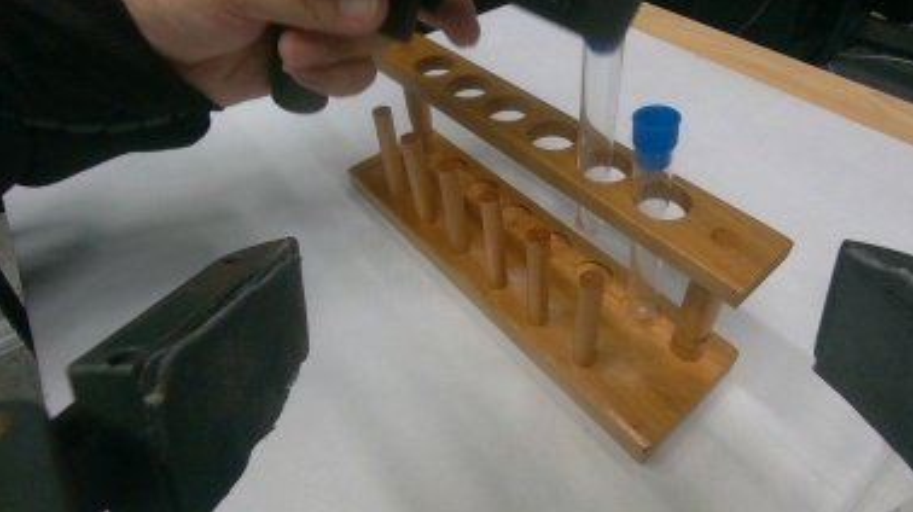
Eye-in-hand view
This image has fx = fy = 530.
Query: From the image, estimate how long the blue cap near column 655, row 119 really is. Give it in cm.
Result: 2.2 cm.
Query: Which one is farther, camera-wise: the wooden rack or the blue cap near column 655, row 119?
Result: The wooden rack.
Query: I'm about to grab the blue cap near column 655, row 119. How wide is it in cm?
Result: 1.4 cm.
